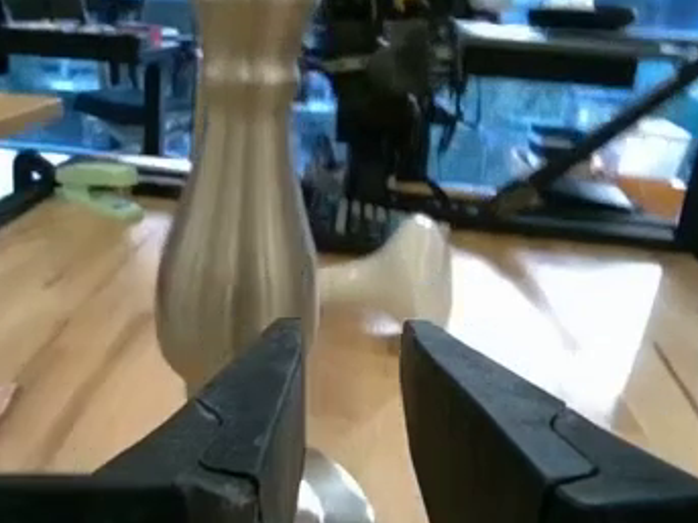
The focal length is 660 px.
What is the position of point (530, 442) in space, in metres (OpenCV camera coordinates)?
(0.017, 0.018, 0.068)

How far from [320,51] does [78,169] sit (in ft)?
1.12

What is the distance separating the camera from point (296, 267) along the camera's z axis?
219 millimetres

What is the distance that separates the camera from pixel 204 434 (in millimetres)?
66

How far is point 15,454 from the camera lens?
13.56 inches

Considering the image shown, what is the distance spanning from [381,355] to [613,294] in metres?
0.30

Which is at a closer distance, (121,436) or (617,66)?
(121,436)

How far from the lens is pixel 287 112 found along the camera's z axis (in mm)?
203

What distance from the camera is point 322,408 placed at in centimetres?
42.7

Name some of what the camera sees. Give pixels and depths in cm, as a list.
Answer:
- stand (239, 210): 20.6 cm

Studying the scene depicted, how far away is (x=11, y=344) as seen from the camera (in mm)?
446

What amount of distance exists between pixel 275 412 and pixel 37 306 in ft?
1.61

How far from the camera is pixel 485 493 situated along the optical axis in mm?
74

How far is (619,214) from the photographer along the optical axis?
2.896ft

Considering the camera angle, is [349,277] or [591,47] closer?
[349,277]

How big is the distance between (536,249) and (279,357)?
73.6cm

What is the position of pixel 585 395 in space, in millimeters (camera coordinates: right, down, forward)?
(164, 94, 489)

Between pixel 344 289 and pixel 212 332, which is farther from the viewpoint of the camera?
pixel 344 289
